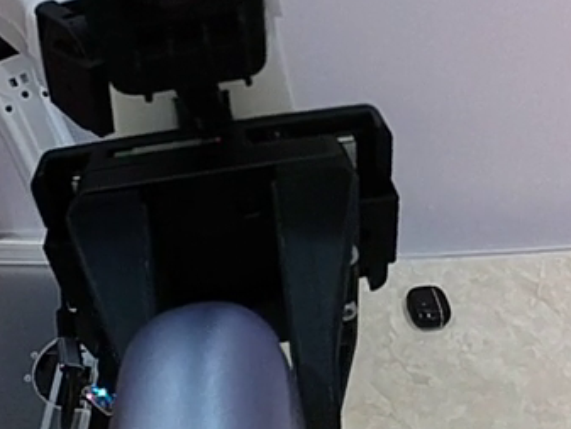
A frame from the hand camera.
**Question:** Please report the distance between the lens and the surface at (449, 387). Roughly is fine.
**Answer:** 21 inches

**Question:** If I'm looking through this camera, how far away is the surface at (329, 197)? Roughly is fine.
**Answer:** 5 inches

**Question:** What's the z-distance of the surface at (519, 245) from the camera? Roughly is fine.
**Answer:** 30 inches

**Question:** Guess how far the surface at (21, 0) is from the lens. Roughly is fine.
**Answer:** 12 inches

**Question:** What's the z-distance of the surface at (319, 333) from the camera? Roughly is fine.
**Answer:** 5 inches

